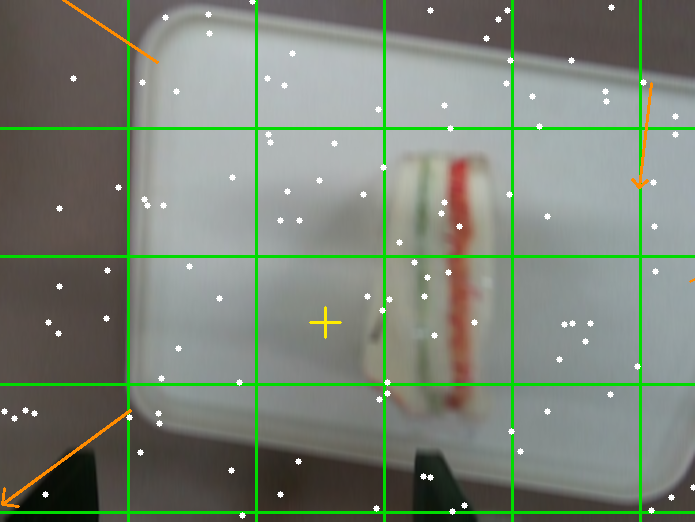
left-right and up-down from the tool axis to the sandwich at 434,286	Right by 3.1 inches; up by 1.4 inches.
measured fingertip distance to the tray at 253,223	7.5 inches.
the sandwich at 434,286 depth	10.5 inches.
